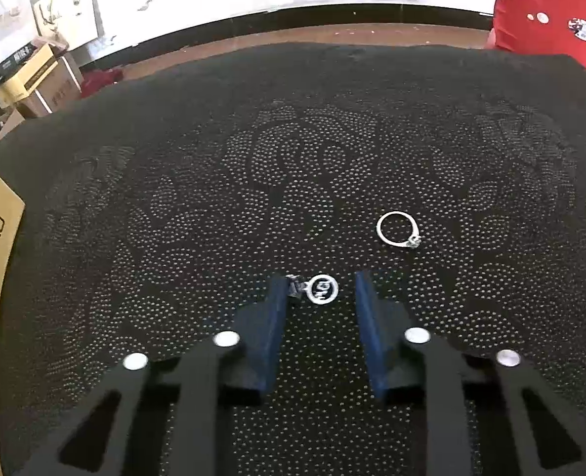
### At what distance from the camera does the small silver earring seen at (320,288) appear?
13.2 centimetres, roughly.

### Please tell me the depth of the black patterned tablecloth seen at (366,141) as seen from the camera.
16.9 centimetres from the camera.

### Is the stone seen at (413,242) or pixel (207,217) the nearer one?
That's the stone seen at (413,242).

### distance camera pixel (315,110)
It's about 18.7 centimetres away.

